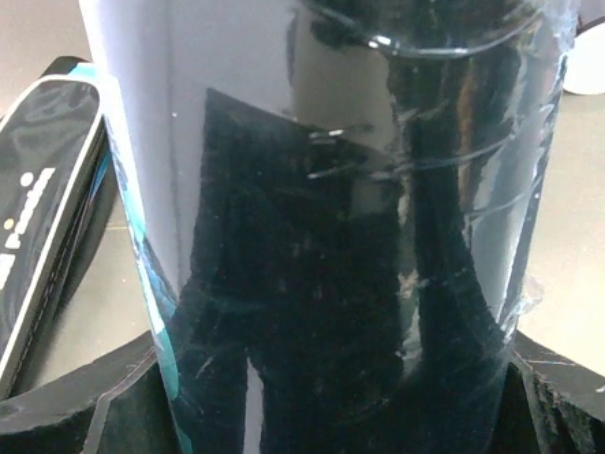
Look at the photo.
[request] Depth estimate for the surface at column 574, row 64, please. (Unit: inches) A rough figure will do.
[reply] Approximately 14 inches.
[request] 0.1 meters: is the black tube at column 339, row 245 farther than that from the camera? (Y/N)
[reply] N
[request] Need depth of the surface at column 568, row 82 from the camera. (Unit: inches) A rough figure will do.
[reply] I'd estimate 15 inches.
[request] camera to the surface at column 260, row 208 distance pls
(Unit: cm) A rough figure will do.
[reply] 6 centimeters, roughly.
